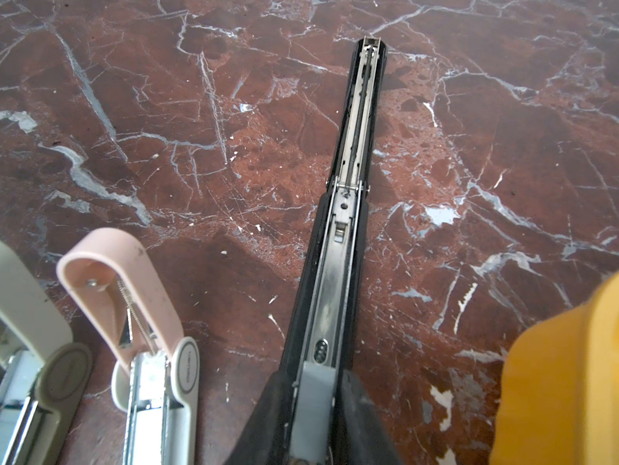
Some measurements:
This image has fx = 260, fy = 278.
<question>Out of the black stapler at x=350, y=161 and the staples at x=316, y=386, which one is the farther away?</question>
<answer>Probably the black stapler.</answer>
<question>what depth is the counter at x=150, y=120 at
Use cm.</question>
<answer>It's roughly 21.6 centimeters from the lens.</answer>
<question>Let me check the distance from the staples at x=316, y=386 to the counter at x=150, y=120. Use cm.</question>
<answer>22.7 centimeters or so.</answer>
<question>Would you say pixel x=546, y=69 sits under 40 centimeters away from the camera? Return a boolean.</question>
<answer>true</answer>
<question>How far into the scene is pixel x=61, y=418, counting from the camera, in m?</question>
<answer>It's about 0.120 meters away.</answer>
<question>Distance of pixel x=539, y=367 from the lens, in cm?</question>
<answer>10.1 centimeters from the camera.</answer>
